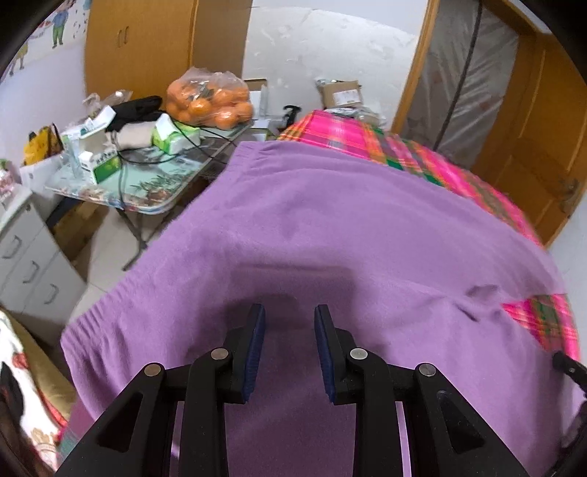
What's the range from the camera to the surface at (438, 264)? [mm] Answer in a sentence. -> The depth is 186 millimeters.
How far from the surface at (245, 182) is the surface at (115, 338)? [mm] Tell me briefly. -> 167 millimeters or so.
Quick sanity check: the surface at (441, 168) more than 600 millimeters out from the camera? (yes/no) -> No.
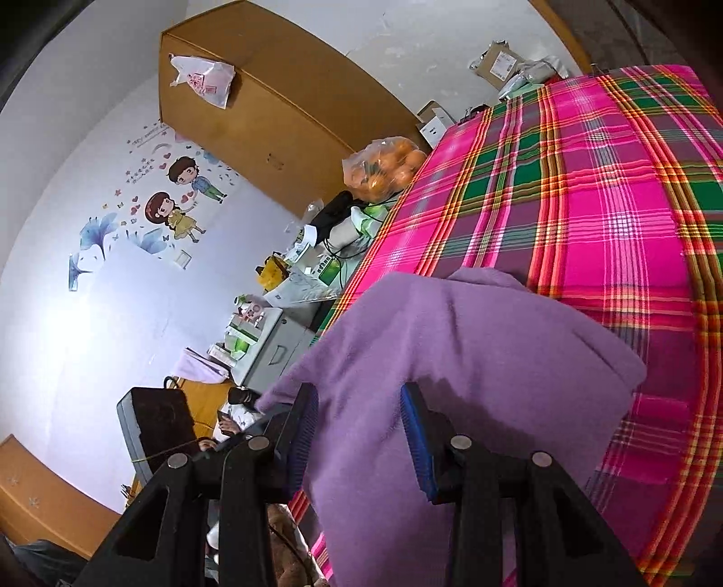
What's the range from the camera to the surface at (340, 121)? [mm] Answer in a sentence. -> The depth is 977 millimeters.
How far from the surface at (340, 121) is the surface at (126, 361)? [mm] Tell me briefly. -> 1655 millimeters or so.
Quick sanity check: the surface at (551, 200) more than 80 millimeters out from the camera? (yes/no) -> Yes.
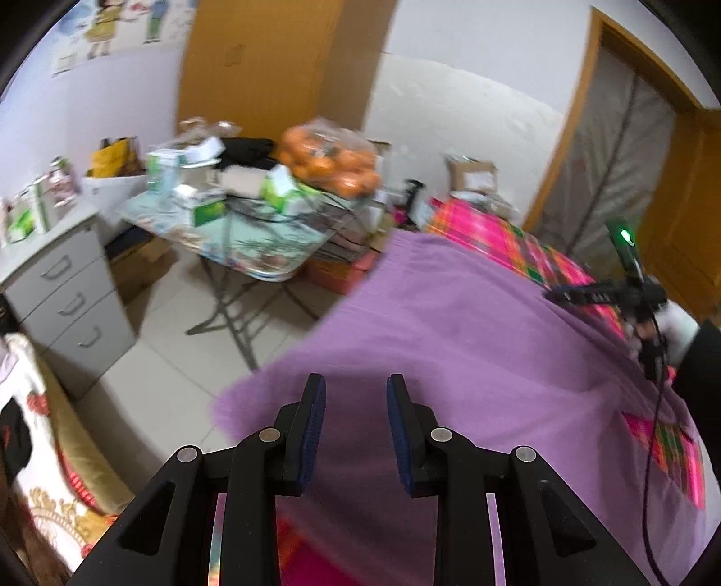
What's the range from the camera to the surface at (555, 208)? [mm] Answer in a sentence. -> The depth is 1297 millimeters.
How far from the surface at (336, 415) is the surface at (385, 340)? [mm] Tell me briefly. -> 69 millimeters or so.
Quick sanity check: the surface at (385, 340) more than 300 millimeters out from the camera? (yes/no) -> No.
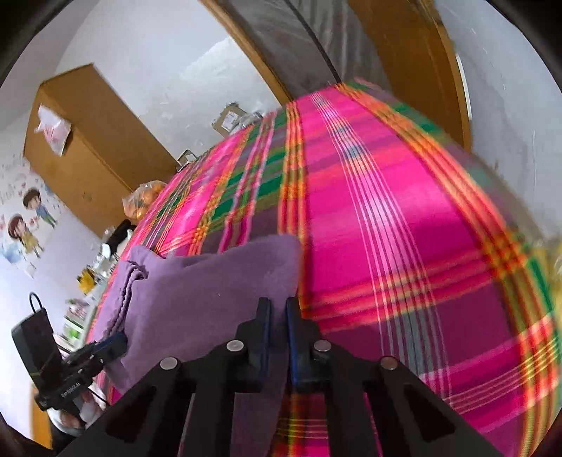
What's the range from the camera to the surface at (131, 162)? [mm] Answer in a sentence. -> The depth is 1127 millimeters.
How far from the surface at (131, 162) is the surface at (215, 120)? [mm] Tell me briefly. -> 652 millimeters or so.
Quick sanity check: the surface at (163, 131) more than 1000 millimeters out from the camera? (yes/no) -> Yes.
